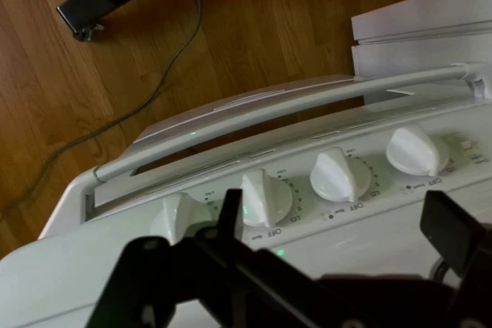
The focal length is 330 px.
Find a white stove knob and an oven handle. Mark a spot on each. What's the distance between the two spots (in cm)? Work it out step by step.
White stove knob: pixel (339, 173), depth ≈ 26.9 cm
Oven handle: pixel (485, 79), depth ≈ 38.6 cm
Difference in the image plane ≈ 22.1 cm
Depth difference = 38.6 - 26.9 = 11.7 cm
Straight-line distance = sqrt(difference in the image plane^2 + depth difference^2) = sqrt(22.1^2 + 11.7^2) = 25.0 cm
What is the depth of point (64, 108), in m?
1.052
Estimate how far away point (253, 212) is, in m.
0.266
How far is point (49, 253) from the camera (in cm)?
29.3
